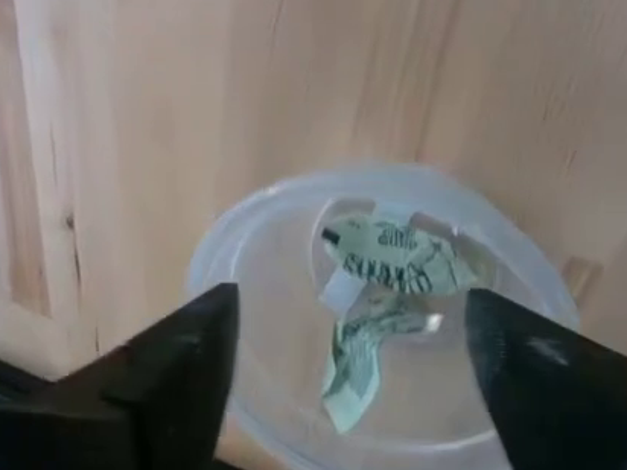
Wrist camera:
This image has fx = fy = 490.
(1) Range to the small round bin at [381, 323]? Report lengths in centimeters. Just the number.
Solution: 15
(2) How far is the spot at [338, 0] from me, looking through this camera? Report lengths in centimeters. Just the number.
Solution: 14
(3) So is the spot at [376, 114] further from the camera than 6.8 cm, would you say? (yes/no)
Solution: yes
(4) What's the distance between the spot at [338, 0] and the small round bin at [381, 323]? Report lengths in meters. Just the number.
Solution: 0.10
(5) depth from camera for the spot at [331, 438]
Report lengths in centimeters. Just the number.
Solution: 16
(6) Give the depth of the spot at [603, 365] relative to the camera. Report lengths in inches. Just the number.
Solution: 3
